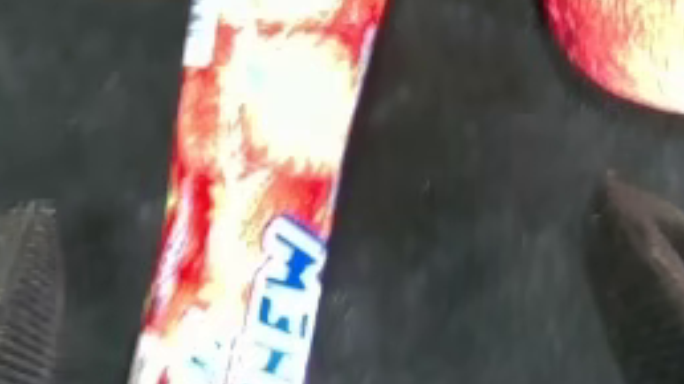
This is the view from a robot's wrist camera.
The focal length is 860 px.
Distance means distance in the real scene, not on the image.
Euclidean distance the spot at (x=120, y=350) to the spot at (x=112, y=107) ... 43 mm
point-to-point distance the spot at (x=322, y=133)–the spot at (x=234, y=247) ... 23 mm
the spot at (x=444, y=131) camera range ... 170 mm
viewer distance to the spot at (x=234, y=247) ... 136 mm
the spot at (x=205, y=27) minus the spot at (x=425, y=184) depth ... -33 mm
